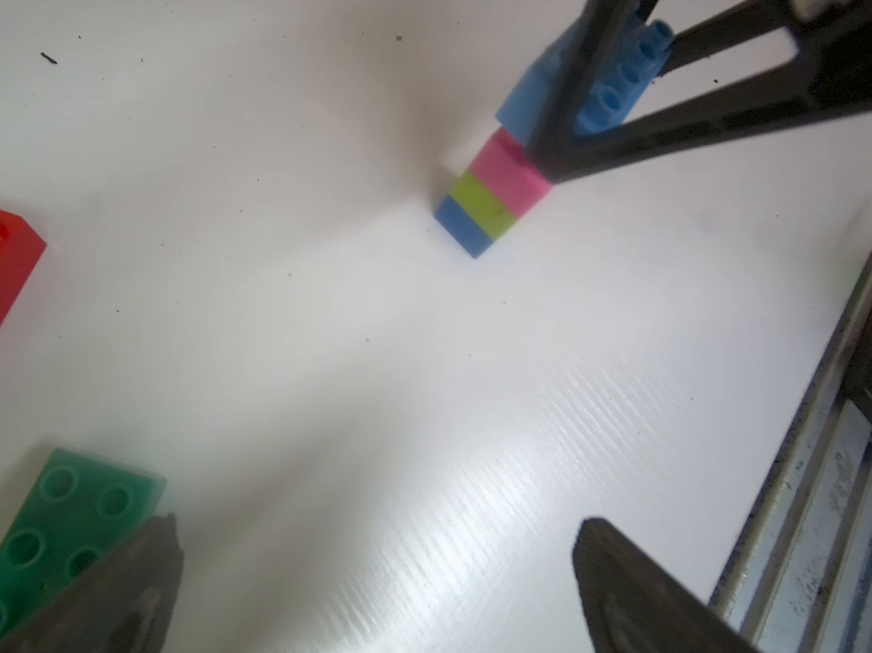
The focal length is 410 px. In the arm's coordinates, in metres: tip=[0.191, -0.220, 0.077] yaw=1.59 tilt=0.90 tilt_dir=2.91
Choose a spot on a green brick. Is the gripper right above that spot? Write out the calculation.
Green brick: at (471, 194)
Where the gripper would land: (326, 519)
Gap right in the picture: about 0.053 m
Gap up in the picture: about 0.123 m
Picture right, in the arm's axes = (cos(yaw), sin(yaw)) = (cos(1.59), sin(1.59)) = (-0.019, 1.000)
Picture up, in the arm's axes = (-sin(yaw), cos(yaw)) = (-1.000, -0.019)
Move = gap right * picture right + gap up * picture up = 0.053 * (-0.019, 1.000) + 0.123 * (-1.000, -0.019) = (-0.124, 0.051) m
Target = tip + move = (0.191, -0.220) + (-0.124, 0.051) = (0.067, -0.169) m
Length of the move = sqrt((-0.124)^2 + 0.051^2) = 0.134 m
Lined up (within 0.02 m)? 0.134 >= 0.02, so no
